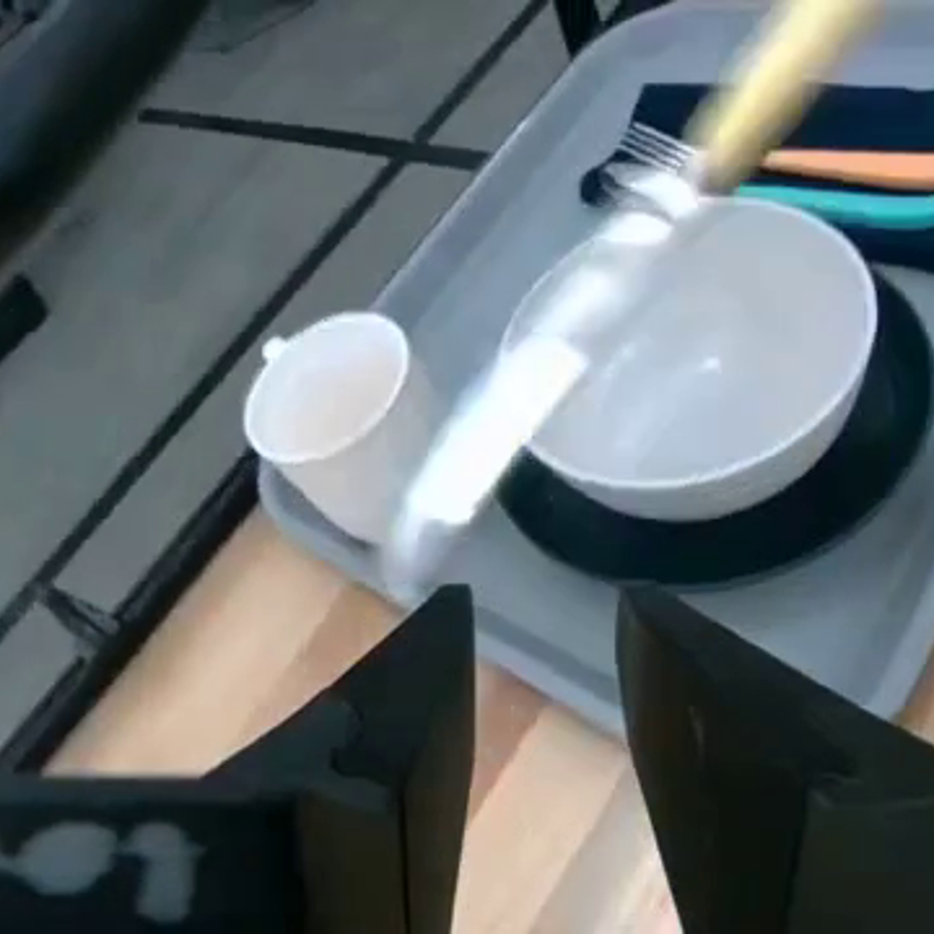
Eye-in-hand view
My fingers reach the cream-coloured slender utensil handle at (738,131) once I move 4.6cm right, 6.4cm up and 9.6cm forward.
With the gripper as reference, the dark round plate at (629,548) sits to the right.
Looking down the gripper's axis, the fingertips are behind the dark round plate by 23.8cm.
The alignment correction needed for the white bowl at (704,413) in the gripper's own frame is 9.6cm right and 5.1cm down.
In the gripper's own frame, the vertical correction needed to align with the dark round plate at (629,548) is 10.0cm down.
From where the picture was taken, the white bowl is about 39.2cm away.
